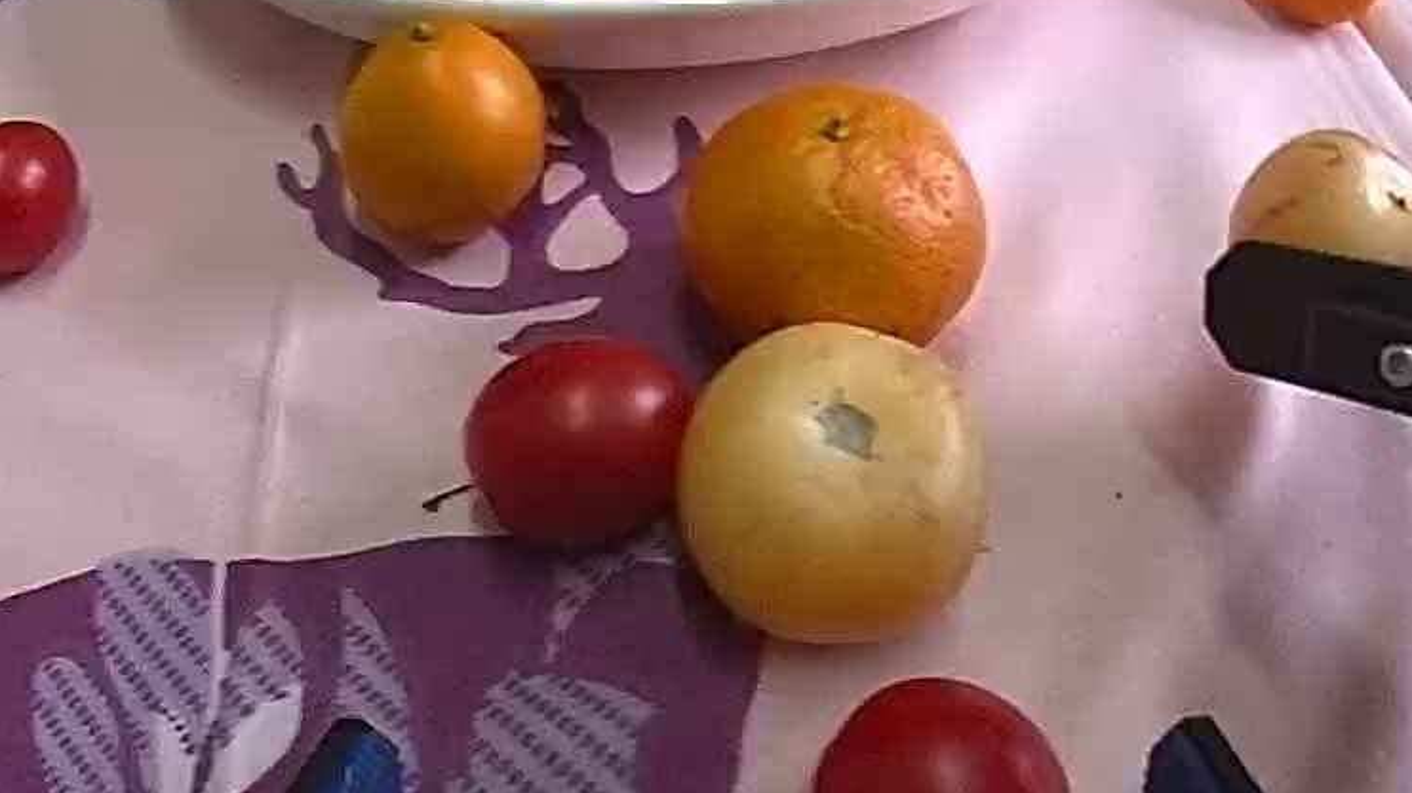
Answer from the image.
[request] Is the width of the pale yellow fruit at x=836, y=493 too great for fingers that open to 20 millimetres? Yes or no?
[reply] Yes.
[request] To place the orange at x=836, y=200 at the pale yellow fruit at x=836, y=493, would a person move it down or up in the picture?
[reply] Down.
